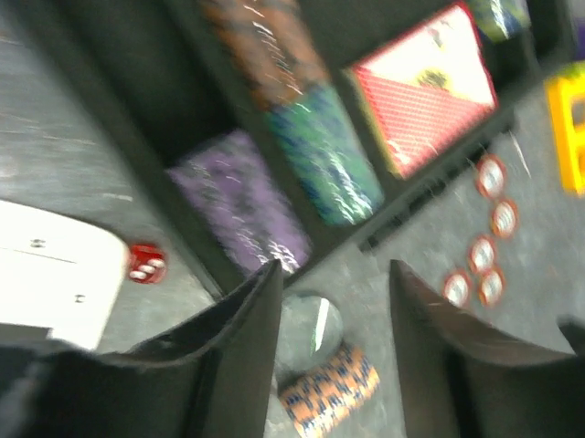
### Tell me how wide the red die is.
0.7 inches

